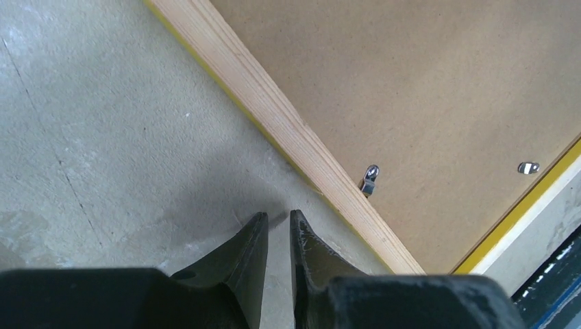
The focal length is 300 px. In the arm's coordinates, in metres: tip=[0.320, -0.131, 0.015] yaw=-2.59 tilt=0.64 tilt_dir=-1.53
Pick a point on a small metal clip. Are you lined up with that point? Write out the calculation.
Small metal clip: at (368, 183)
Spot straight below the gripper: (277, 213)
Offset right in the image ~ 0.049 m
Offset up in the image ~ 0.013 m
Image right, in the arm's axes = (cos(yaw), sin(yaw)) = (cos(-2.59), sin(-2.59)) = (-0.852, -0.524)
Image up, in the arm's axes = (-sin(yaw), cos(yaw)) = (0.524, -0.852)
Move = offset right * image right + offset up * image up = 0.049 * (-0.852, -0.524) + 0.013 * (0.524, -0.852) = (-0.035, -0.037) m
Target = tip + move = (0.320, -0.131) + (-0.035, -0.037) = (0.285, -0.168) m
Length of the move = sqrt((-0.035)**2 + (-0.037)**2) = 0.051 m
Lined up (within 0.02 m)? 0.051 >= 0.02, so no
